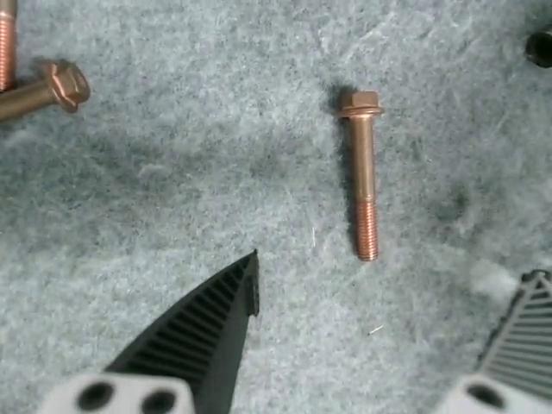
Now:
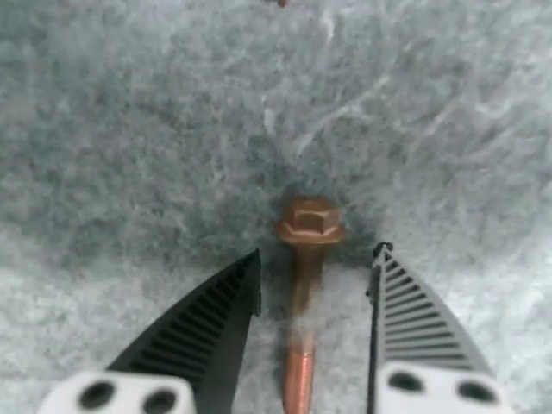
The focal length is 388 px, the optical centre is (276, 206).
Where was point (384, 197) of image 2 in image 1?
[404, 94]
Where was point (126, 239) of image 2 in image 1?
[238, 136]
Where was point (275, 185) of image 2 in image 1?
[332, 91]
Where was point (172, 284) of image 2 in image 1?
[270, 167]
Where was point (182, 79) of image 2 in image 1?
[267, 27]
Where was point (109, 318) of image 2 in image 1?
[229, 196]
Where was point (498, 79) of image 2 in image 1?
[461, 11]
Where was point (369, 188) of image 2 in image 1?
[393, 88]
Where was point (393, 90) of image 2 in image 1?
[398, 22]
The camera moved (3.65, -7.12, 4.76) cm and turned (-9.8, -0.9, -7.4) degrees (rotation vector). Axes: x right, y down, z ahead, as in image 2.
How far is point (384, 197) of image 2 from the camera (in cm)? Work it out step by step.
In image 1: (404, 94)
Lens distortion: small
Corrected for the turn = (404, 94) rotated by (9.8, 0.9, 7.4) degrees = (438, 37)
Shift in y = 37 - 197 = -160 px
Pixels from centre = 37 - 206 = -169 px
Depth = (focal length * move down - pixels from centre * move ahead) / shift = (388 * (-7.12) - (-169) * 4.76) / (-160) = (-2762.56 - (-804.44)) / (-160) = -1958.12 / (-160) = 12.2 cm
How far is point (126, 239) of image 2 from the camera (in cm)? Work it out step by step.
In image 1: (238, 136)
Lens distortion: small
Corrected for the turn = (238, 136) rotated by (9.8, 0.9, 7.4) degrees = (257, 61)
Shift in y = 61 - 239 = -178 px
Pixels from centre = 61 - 206 = -145 px
Depth = (focal length * move down - pixels from centre * move ahead) / shift = (388 * (-7.12) - (-145) * 4.76) / (-178) = (-2762.56 - (-690.2)) / (-178) = -2072.36 / (-178) = 11.6 cm
